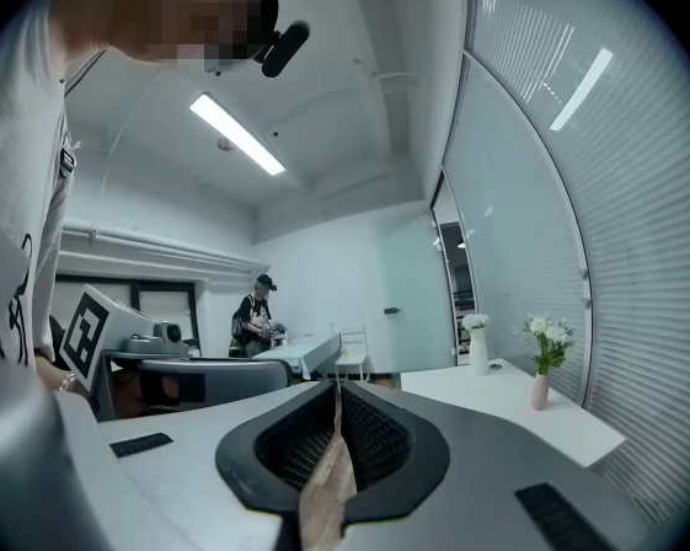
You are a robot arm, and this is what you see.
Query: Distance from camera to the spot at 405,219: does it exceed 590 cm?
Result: No.
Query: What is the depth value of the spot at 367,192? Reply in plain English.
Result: Roughly 290 cm.
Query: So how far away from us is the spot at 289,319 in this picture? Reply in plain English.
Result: I'd estimate 300 cm.
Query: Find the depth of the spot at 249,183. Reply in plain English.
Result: The depth is 284 cm.
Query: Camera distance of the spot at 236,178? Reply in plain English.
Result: Around 263 cm.
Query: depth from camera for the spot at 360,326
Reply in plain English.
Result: Maybe 266 cm.
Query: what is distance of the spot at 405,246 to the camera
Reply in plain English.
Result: It's 260 cm away.
